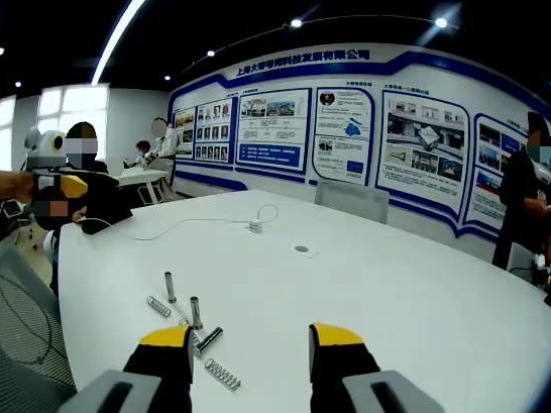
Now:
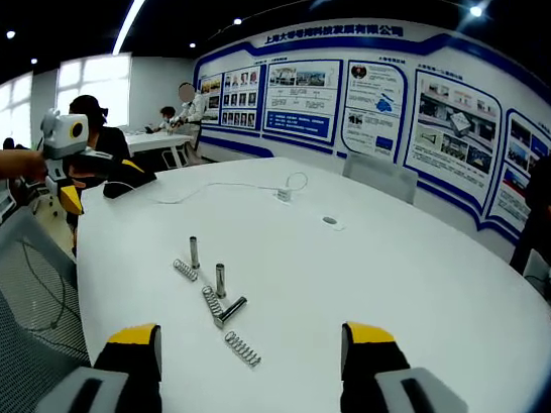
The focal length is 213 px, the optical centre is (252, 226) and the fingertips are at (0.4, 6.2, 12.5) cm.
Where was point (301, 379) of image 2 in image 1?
[281, 399]
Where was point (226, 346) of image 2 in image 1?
[207, 373]
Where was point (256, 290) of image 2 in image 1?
[231, 320]
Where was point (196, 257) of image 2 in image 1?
[172, 292]
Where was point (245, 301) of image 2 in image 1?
[221, 331]
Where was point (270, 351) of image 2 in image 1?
[249, 377]
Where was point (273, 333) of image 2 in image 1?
[251, 359]
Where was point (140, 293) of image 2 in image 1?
[120, 327]
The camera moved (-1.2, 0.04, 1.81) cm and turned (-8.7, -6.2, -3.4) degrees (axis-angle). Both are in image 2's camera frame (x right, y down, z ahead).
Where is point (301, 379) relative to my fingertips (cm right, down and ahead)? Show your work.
In image 1: (281, 399)
Lens distortion: too large to triangulate
Depth ≈ 19.5 cm
Right of the camera ≈ 5.7 cm
Down from the camera ≈ 17.5 cm
From the fingertips = (right, down, depth) − fingertips = (5.7, 17.5, 19.5) − (0.4, 6.2, 12.5) = (5.3, 11.3, 7.0) cm
Would closing now pinch that exact spot? no
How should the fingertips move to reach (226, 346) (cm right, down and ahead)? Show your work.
In image 1: (207, 373)
Lens distortion: too large to triangulate
Depth ≈ 23.1 cm
Right of the camera ≈ -3.1 cm
Down from the camera ≈ 14.7 cm
From the fingertips = (right, down, depth) − fingertips = (-3.1, 14.7, 23.1) − (0.4, 6.2, 12.5) = (-3.5, 8.5, 10.6) cm
Would closing now pinch that exact spot? no
